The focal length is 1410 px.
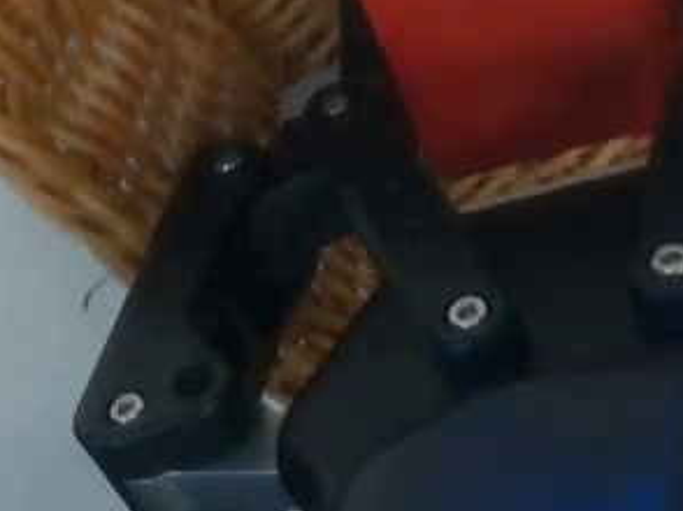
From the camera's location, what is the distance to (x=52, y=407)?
39.3 centimetres

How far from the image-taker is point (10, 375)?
38.4 centimetres

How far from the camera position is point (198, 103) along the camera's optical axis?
0.28 metres

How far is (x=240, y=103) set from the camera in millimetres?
289

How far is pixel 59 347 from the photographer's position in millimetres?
376

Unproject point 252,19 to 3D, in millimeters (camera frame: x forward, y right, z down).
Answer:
(288, -18, -48)

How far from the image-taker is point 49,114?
0.25 m

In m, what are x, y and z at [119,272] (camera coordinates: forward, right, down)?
(0.268, -0.042, 0.003)

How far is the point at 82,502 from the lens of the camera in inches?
16.62

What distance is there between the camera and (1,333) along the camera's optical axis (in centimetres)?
37.3

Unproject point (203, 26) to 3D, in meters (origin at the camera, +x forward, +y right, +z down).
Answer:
(0.283, -0.028, -0.046)

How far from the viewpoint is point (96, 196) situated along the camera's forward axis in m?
0.26
